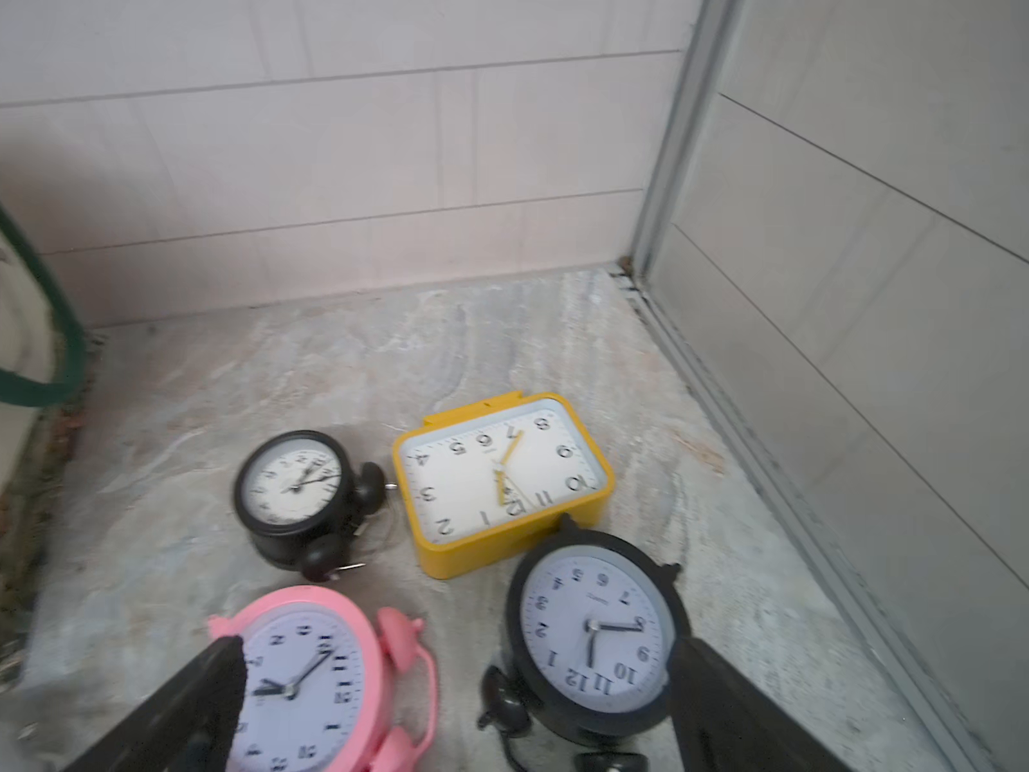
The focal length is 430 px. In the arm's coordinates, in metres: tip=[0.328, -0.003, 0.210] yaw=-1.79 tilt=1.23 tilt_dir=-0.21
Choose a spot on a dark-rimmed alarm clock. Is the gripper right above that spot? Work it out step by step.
Dark-rimmed alarm clock: at (592, 634)
Where the gripper would land: below the image
Error right in the image ≈ 0.068 m
Error up in the image ≈ 0.054 m
Image right, in the arm's axes = (cos(yaw), sin(yaw)) = (cos(-1.79), sin(-1.79)) = (-0.217, -0.976)
Image up, in the arm's axes = (-sin(yaw), cos(yaw)) = (0.976, -0.217)
Move = error right · image right + error up · image up = 0.068 · (-0.217, -0.976) + 0.054 · (0.976, -0.217) = (0.038, -0.078) m
Goal = tip + move = (0.328, -0.003) + (0.038, -0.078) = (0.366, -0.081) m
Length of the move = √(0.038² + (-0.078)²) = 0.087 m
Lined up (within 0.02 m)? 0.087 ≥ 0.02, so no
